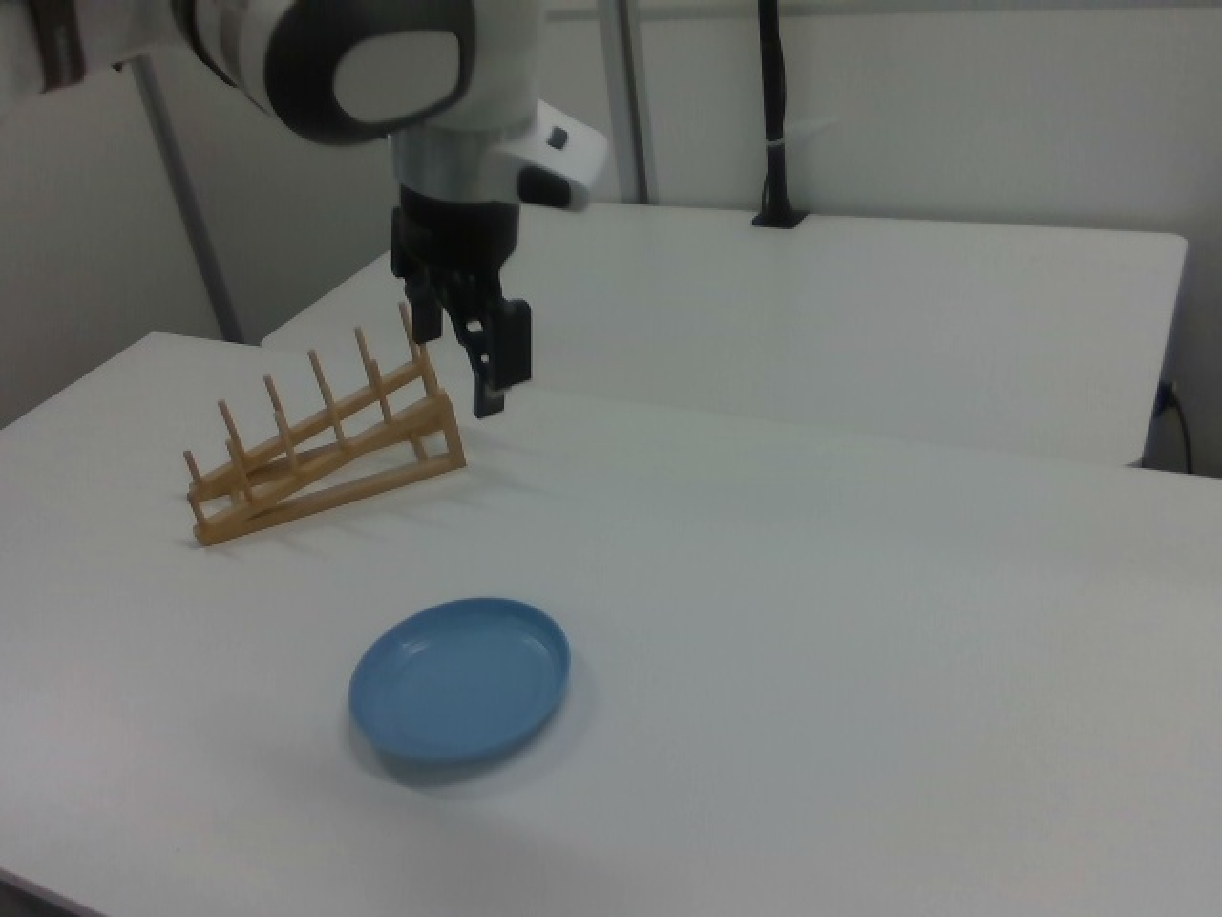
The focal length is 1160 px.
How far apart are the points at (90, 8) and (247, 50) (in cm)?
9.3
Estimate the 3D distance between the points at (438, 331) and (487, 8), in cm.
29.4
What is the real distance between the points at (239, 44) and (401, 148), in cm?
12.4
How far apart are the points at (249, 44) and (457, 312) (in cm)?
23.3
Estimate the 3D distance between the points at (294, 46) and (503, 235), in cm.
20.0
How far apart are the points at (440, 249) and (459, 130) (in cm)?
8.6
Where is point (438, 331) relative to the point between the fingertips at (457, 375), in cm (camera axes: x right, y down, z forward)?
-1.7, -3.4, 2.4
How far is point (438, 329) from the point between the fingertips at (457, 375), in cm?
4.5
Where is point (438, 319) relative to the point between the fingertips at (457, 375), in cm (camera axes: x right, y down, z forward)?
-1.6, -4.2, 1.6
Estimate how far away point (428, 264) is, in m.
0.722
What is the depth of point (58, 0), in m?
0.567
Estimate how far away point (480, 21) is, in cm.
60.6
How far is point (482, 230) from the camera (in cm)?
70.7
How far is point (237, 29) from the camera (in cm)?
56.1
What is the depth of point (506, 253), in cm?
73.5
